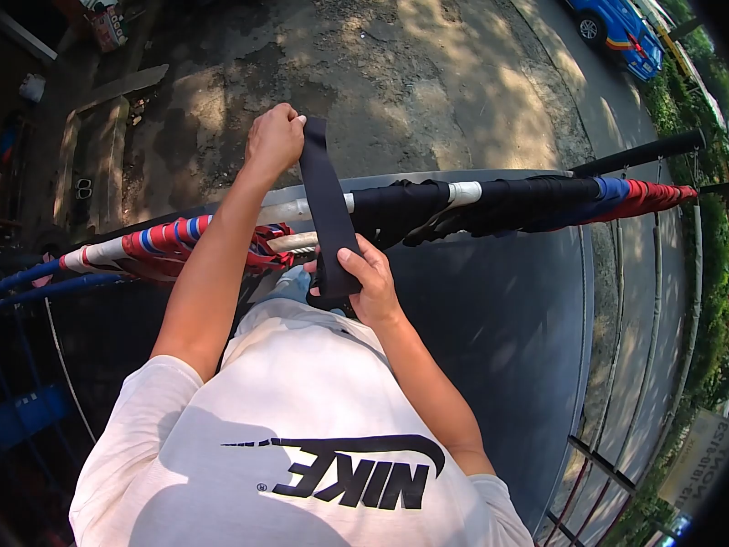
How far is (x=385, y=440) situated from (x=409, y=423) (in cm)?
5.8

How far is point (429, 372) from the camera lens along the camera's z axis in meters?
0.363

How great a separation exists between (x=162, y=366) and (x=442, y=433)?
362 millimetres

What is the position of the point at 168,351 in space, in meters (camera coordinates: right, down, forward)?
(-0.215, 0.089, 0.247)

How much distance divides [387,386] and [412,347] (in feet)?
0.211

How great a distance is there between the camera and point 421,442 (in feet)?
0.789

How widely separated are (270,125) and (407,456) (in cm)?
39.9

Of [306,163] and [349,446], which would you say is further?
[306,163]

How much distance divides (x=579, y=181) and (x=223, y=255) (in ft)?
2.095

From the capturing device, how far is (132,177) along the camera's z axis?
2.180 m

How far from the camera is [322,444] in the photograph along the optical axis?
0.195 metres

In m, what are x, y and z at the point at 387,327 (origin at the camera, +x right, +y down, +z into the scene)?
(0.031, 0.072, 0.368)

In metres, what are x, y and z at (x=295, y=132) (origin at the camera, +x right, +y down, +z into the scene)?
(-0.089, -0.186, 0.328)

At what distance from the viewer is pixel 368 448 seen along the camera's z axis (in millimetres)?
211

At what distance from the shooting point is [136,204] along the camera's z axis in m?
2.142

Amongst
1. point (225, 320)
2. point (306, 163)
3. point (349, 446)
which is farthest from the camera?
point (306, 163)

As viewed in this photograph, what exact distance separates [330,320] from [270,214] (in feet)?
0.759

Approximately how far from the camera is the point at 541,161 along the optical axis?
278.1cm

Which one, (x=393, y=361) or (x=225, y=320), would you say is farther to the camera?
(x=393, y=361)

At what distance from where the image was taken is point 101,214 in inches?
77.78

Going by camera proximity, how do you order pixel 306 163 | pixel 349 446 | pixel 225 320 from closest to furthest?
pixel 349 446 < pixel 225 320 < pixel 306 163

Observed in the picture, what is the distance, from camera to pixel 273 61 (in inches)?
89.66

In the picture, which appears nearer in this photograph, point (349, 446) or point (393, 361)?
point (349, 446)
